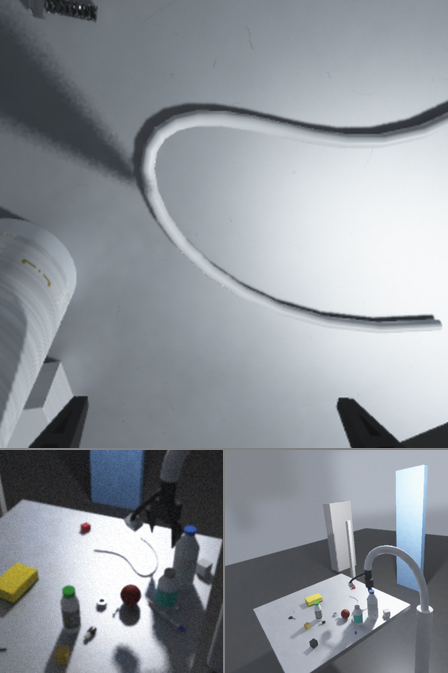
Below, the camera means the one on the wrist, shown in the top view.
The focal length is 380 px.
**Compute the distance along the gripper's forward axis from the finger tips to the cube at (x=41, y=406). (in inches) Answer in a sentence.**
In the pointing direction, the distance still to close between the jaws and the cube at (x=41, y=406) is 2.0 inches.

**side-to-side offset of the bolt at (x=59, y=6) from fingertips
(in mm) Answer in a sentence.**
The lateral shift required before the jaws line up with the bolt at (x=59, y=6) is 58 millimetres to the left.

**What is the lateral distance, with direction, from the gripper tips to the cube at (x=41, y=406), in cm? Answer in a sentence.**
I need to move sideways to line up with the cube at (x=41, y=406), and the move is 8.6 centimetres to the left.

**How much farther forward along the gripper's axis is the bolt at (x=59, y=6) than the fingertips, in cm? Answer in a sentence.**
The fingertips would draw even with the bolt at (x=59, y=6) after a forward move of 7.7 centimetres.

